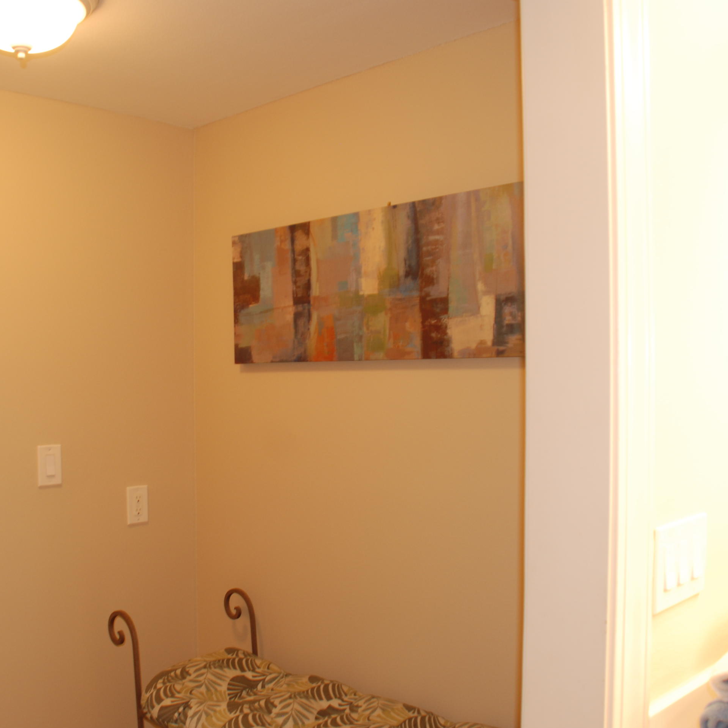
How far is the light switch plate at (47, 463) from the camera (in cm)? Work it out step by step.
Edge pixels: (49, 444), (50, 486)
Actual size ≈ 12.5 cm
Apparent size = √((50 − 49)² + (486 − 444)²) = 42 px
Focal length ≈ 860 px
Depth = focal length × actual size / apparent size = 860 × 12.5 / 42 = 256.0 cm
